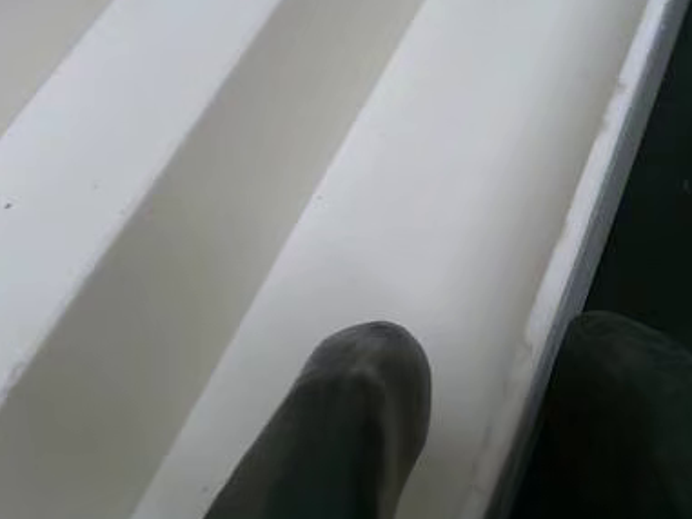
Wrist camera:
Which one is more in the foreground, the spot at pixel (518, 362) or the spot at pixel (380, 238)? spot at pixel (518, 362)
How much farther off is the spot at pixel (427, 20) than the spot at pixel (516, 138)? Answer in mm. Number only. 32
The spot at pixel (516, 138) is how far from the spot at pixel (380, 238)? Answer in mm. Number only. 37
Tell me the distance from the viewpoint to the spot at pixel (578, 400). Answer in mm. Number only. 75
